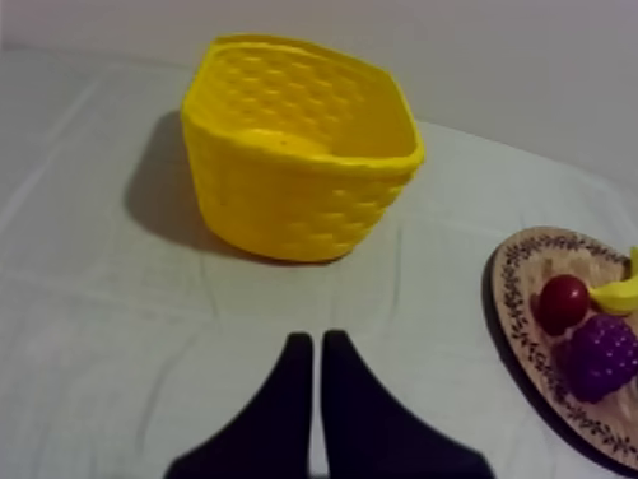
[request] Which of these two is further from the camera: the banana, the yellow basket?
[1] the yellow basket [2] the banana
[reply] 2
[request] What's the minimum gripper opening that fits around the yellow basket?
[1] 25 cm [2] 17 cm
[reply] 2
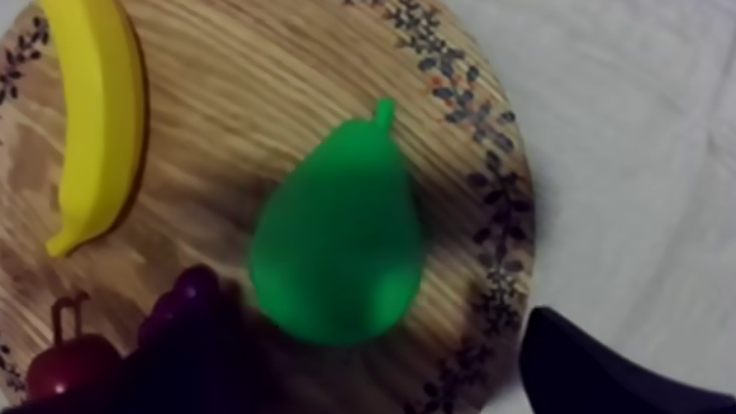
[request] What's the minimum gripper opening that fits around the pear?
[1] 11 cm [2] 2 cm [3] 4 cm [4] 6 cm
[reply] 4
